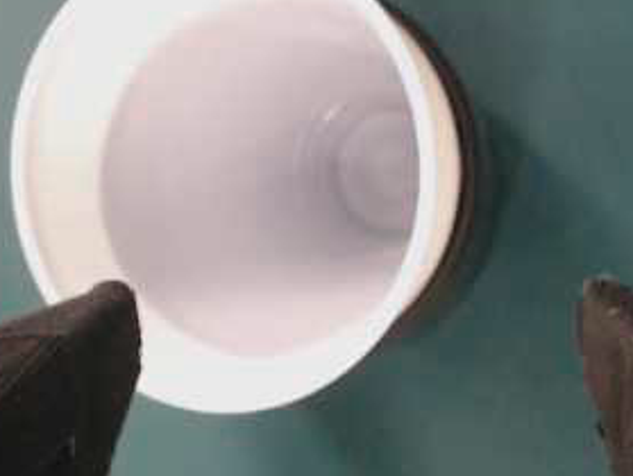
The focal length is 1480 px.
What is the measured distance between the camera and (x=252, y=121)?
306mm

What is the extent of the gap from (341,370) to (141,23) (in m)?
0.078

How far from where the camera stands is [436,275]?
26.9cm

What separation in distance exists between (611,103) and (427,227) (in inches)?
3.84

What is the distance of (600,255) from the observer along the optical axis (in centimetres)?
32.5

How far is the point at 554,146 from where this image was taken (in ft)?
1.076

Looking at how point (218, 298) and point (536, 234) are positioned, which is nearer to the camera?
point (218, 298)

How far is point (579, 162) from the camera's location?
1.072 ft

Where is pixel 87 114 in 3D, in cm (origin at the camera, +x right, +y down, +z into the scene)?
(-4.2, -2.3, 27.7)

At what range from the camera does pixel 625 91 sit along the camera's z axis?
32.5 centimetres

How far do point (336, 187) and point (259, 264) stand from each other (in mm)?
33

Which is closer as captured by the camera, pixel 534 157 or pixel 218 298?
pixel 218 298

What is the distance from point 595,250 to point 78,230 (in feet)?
0.386

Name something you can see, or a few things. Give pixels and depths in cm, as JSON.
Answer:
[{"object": "paper cup", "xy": [243, 184], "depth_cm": 30.7}]

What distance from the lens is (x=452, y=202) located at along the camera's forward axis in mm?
260

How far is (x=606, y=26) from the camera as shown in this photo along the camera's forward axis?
326 mm

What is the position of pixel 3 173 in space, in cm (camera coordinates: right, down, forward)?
(-7.4, -1.5, 35.7)
